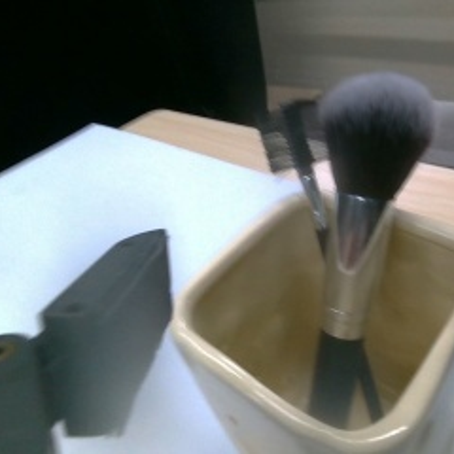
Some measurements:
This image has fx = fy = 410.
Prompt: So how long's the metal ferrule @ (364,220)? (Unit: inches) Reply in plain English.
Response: Taking its longest dimension, the metal ferrule @ (364,220) measures about 1.9 in.

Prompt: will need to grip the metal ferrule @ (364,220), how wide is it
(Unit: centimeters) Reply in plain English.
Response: To fit around the metal ferrule @ (364,220), the fingers should spread 1.8 cm.

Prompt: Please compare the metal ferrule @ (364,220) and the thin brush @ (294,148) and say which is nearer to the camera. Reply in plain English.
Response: Of the two, the metal ferrule @ (364,220) and the thin brush @ (294,148), the one nearest the camera is the metal ferrule.

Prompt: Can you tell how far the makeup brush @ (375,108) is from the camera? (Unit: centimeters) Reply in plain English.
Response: The camera sees the makeup brush @ (375,108) at a depth of 11.8 cm.

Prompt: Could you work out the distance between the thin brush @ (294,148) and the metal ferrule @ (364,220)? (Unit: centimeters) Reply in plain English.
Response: A string stretched from the thin brush @ (294,148) to the metal ferrule @ (364,220) would measure 4.3 cm.

